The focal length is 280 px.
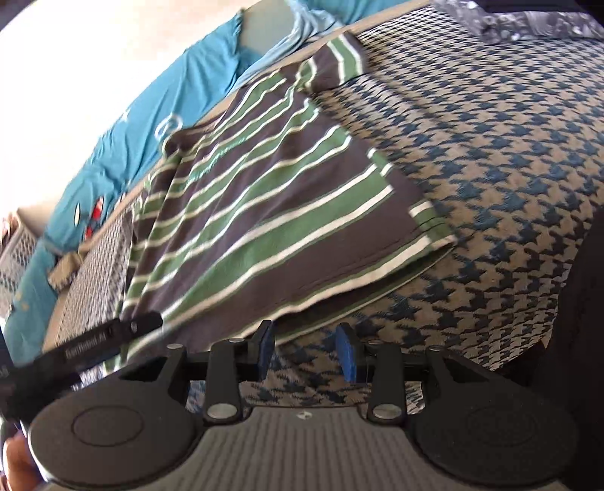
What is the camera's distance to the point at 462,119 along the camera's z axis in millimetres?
183

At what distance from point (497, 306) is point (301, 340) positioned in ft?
0.43

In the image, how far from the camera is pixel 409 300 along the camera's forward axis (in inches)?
6.22

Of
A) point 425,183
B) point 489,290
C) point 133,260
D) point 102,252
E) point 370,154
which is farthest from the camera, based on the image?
point 102,252

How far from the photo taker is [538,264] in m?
0.14

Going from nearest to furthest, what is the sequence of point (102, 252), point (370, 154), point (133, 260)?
point (370, 154)
point (133, 260)
point (102, 252)

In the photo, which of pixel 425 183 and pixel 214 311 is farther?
pixel 214 311

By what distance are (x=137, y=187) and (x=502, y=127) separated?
2.248 feet

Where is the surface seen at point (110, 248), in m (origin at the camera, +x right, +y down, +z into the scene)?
(-0.412, -0.028, 0.496)

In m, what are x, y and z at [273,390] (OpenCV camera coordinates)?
(-0.020, 0.084, 0.170)

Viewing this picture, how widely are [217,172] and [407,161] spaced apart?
0.848ft

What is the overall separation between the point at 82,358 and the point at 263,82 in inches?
18.65

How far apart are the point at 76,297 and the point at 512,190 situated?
2.561 feet

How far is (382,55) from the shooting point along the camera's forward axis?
31.8 centimetres

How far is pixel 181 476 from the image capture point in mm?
35

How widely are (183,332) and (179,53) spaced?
639 millimetres

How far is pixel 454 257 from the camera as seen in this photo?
15.1 centimetres

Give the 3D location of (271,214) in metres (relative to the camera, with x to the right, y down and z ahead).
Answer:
(-0.027, -0.039, 0.227)

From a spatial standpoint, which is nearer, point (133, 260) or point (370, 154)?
point (370, 154)

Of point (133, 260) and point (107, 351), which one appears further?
point (133, 260)

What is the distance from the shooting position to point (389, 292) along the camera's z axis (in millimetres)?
161

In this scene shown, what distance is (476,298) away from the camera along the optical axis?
0.491 ft

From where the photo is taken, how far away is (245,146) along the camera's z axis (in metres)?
0.35
